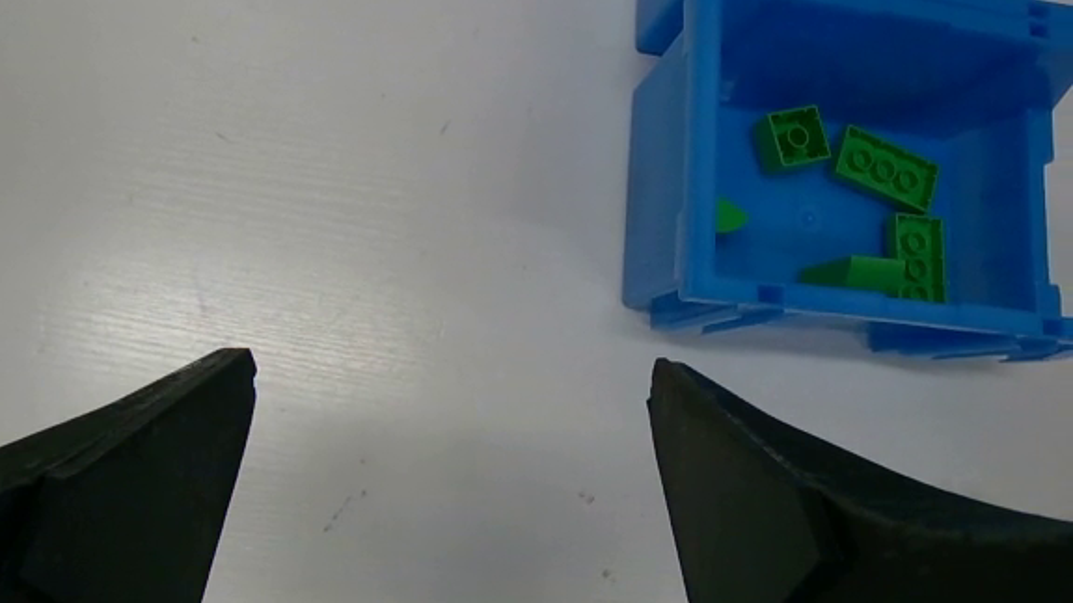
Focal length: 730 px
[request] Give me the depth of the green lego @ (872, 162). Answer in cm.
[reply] About 42.5 cm from the camera.
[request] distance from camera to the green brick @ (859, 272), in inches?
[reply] It's roughly 14.7 in from the lens.
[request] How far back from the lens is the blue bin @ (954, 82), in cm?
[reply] Somewhere near 38.1 cm.
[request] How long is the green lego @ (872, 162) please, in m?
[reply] About 0.063 m.
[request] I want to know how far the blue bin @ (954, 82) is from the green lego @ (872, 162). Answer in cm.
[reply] That's roughly 5.9 cm.
